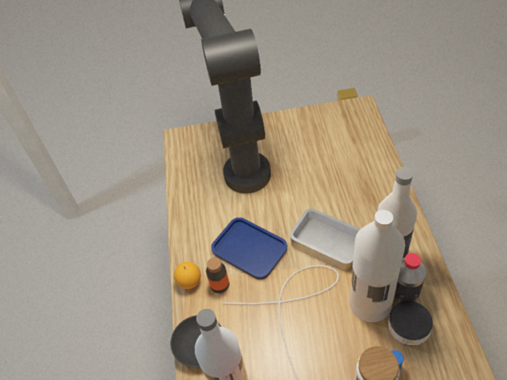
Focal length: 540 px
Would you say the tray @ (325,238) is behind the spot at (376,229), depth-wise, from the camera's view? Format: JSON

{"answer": true}

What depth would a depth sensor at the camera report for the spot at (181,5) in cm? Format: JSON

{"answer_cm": 131}

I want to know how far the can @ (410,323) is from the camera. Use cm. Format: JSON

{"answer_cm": 108}

